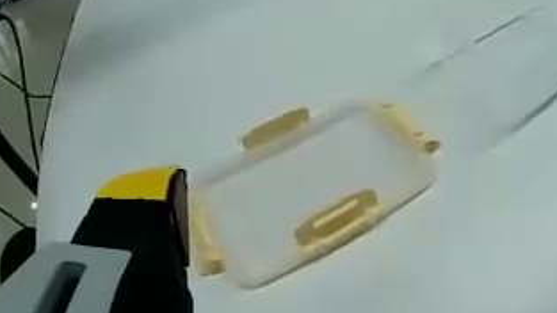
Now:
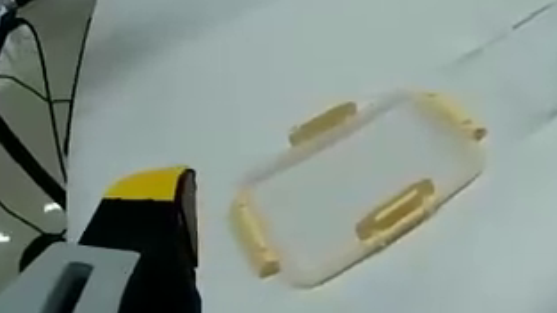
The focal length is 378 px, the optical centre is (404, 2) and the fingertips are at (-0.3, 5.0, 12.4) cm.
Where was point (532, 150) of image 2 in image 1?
[491, 163]
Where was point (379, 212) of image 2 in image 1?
[318, 219]
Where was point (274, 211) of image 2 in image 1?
[225, 213]
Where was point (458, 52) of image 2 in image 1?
[425, 61]
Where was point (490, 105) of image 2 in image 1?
[446, 118]
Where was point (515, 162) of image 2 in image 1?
[471, 175]
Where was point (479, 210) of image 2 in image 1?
[426, 223]
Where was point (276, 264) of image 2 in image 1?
[221, 263]
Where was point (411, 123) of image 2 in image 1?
[367, 133]
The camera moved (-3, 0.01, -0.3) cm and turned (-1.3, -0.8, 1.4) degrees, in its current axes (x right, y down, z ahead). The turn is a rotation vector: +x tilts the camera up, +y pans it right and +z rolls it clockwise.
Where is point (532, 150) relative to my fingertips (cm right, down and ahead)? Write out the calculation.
Match in image 1: (491, 163)
Lens distortion: too large to triangulate
Depth ≈ 26.7 cm
Right of the camera ≈ 10.0 cm
Down from the camera ≈ 11.6 cm
Offset = (right, down, depth) - fingertips = (10.0, 11.6, 26.7) - (-0.3, 5.0, 12.4) = (10.3, 6.6, 14.3) cm
Is that point where the fingertips would close? no
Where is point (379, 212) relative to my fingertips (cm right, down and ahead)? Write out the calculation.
Match in image 1: (318, 219)
Lens distortion: too large to triangulate
Depth ≈ 20.3 cm
Right of the camera ≈ -1.5 cm
Down from the camera ≈ 12.7 cm
Offset = (right, down, depth) - fingertips = (-1.5, 12.7, 20.3) - (-0.3, 5.0, 12.4) = (-1.2, 7.7, 7.9) cm
Is that point where the fingertips would close? no
